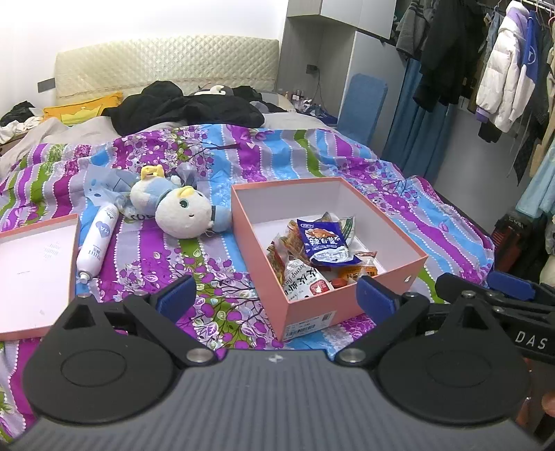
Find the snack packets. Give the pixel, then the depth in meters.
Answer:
(324,243), 0.583 meters

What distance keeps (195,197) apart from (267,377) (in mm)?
541

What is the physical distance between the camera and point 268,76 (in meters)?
1.940

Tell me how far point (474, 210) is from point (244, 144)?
84.58 inches

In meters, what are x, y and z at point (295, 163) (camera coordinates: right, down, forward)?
(0.069, -0.199, 0.935)

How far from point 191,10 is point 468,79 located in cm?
203.1

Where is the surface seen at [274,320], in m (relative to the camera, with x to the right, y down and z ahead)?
(-0.004, 0.169, 0.406)

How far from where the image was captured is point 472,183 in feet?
5.976

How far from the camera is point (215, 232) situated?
0.601 metres

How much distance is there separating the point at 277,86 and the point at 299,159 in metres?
1.448

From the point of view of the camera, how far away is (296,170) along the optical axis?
935mm

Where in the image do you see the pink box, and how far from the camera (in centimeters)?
(312,308), 36.6 centimeters

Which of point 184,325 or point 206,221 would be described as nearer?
point 184,325

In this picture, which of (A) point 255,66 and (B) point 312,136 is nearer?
(B) point 312,136

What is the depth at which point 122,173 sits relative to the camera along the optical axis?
0.623 metres

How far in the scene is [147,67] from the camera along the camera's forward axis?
59.02 inches

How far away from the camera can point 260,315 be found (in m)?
0.441

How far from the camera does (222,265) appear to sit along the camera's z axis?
54.3cm
